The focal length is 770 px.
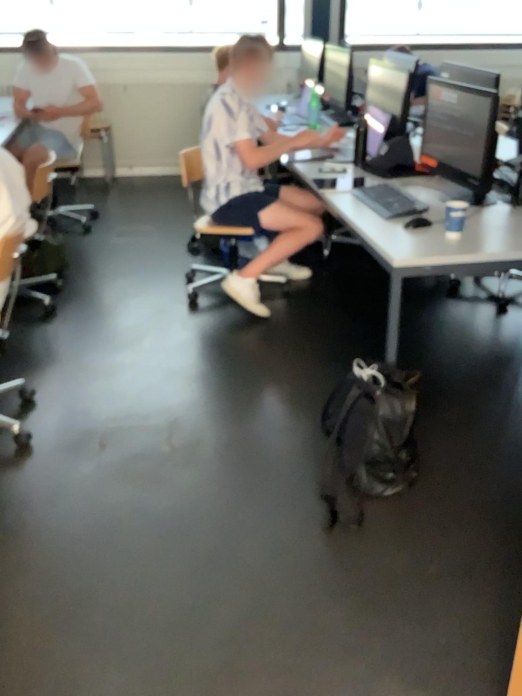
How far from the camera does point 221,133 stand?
3.80m

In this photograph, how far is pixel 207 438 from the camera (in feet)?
9.45

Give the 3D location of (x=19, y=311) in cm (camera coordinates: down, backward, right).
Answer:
(-17, -349, -110)

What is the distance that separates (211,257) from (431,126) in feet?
4.58

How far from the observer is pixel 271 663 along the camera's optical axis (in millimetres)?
1942

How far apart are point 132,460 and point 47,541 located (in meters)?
0.48

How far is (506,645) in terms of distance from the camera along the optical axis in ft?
6.58

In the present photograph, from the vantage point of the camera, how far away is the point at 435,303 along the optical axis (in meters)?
4.09

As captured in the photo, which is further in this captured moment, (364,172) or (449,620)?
(364,172)

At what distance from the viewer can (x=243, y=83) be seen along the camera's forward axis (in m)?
3.85

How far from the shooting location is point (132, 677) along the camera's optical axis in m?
1.90

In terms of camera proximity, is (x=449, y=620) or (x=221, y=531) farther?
(x=221, y=531)

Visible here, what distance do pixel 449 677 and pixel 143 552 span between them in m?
0.92

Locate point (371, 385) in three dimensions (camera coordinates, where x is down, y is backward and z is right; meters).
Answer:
(0.12, -2.48, 0.36)

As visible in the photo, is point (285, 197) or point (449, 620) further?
point (285, 197)

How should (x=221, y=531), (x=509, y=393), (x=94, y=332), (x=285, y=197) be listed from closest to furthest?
(x=221, y=531) < (x=509, y=393) < (x=94, y=332) < (x=285, y=197)

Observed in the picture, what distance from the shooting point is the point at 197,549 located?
2.33 meters

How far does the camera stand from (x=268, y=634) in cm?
203

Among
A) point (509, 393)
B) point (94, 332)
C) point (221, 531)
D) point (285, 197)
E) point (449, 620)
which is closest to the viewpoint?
point (449, 620)

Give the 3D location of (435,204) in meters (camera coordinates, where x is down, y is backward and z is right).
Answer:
(-0.60, -3.20, 0.73)

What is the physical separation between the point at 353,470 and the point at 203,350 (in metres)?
1.26

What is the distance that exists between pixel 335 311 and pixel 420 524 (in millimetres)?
1729

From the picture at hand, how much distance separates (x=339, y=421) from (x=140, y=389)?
1.00 meters
